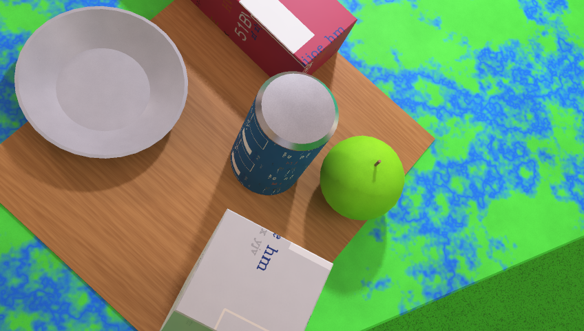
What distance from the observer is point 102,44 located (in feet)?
2.114

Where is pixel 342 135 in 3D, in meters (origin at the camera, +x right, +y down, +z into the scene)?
(0.048, -0.029, 0.680)

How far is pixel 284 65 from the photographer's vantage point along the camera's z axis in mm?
647

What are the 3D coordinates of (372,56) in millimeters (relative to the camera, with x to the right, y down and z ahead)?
(82, -110, 720)

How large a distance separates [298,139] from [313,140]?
11 millimetres

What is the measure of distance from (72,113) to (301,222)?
22.2 cm

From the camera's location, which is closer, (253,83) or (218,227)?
(218,227)

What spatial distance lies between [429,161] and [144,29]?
0.976ft

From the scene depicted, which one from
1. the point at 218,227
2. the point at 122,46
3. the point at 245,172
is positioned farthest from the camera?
the point at 122,46

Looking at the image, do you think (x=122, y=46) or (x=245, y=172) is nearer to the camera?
(x=245, y=172)

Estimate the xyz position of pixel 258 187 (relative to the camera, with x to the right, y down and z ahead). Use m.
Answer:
(-0.029, 0.019, 0.619)

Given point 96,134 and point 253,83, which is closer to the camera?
point 96,134

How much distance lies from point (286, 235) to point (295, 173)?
7.2 cm

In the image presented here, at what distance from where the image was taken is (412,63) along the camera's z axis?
0.729 meters

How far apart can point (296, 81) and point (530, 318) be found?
1156 mm

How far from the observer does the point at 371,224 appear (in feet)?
2.159

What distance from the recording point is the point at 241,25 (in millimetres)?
652

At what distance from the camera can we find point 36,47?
0.614 meters

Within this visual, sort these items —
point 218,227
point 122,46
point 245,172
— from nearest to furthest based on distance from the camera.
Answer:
point 218,227
point 245,172
point 122,46

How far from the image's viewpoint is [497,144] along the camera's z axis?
2.368 ft

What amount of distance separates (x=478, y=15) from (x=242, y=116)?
0.295 metres

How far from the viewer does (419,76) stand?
28.58 inches

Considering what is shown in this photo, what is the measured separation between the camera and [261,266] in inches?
15.71
